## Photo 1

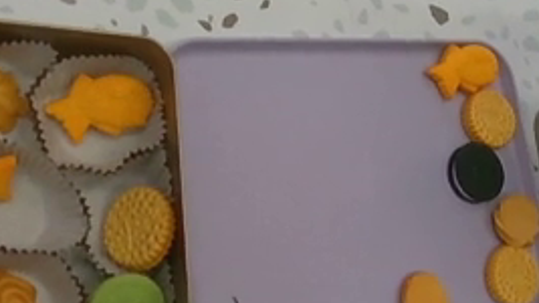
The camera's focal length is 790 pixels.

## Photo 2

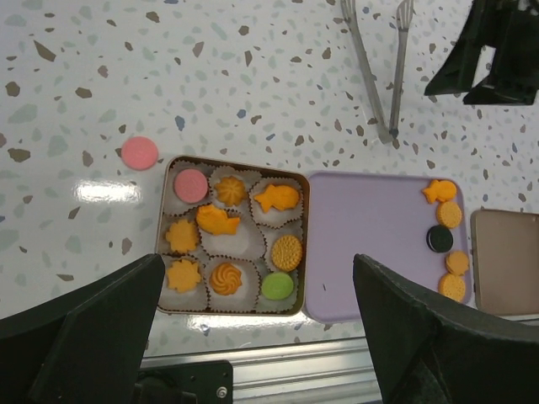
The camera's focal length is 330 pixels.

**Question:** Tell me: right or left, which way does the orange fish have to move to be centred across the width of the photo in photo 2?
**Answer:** Left

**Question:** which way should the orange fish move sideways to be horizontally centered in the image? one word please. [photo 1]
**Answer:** Right

